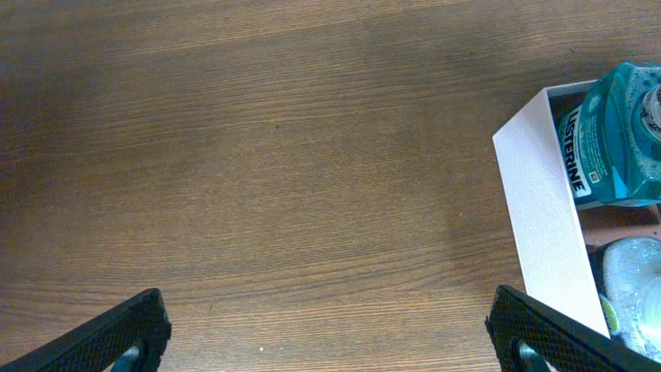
> Which direction and how far sideways to align the fingertips with the teal mouthwash bottle at [609, 130]?
A) 15 centimeters to the right
B) 15 centimeters to the left
A)
> Which direction along the image's vertical axis must the gripper shift to point at the teal mouthwash bottle at [609, 130]?
A) down
B) up
B)
